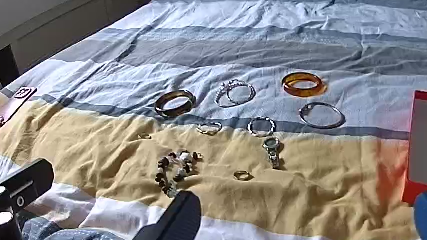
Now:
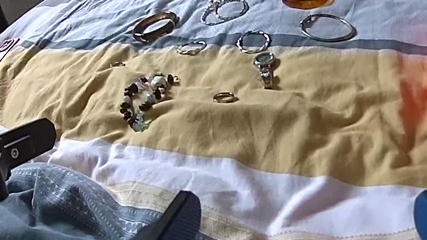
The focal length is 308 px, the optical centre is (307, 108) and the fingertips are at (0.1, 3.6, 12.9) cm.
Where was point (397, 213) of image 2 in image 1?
out of view
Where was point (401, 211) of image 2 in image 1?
out of view
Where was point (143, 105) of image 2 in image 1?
[176, 177]
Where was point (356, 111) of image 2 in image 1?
[343, 188]
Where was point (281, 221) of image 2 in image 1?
out of view
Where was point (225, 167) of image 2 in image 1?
[247, 229]
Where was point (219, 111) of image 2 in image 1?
[240, 188]
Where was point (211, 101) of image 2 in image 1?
[232, 179]
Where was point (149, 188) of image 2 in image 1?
out of view
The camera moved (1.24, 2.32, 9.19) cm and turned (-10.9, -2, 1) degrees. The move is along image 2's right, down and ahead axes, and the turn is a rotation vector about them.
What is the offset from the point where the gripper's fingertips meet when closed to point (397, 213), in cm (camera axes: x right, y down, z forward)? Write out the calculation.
Match in image 1: out of view, so can't triangulate
Depth ≈ 19.5 cm
Right of the camera ≈ 6.1 cm
Down from the camera ≈ 7.2 cm
Offset = (right, down, depth) - fingertips = (6.1, 7.2, 19.5) - (0.1, 3.6, 12.9) = (6.0, 3.6, 6.6) cm
Would the fingertips close on that exact spot? no
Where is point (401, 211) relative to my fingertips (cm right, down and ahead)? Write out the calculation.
Match in image 1: out of view, so can't triangulate
Depth ≈ 19.6 cm
Right of the camera ≈ 6.5 cm
Down from the camera ≈ 7.1 cm
Offset = (right, down, depth) - fingertips = (6.5, 7.1, 19.6) - (0.1, 3.6, 12.9) = (6.4, 3.5, 6.7) cm
Would the fingertips close on that exact spot? no
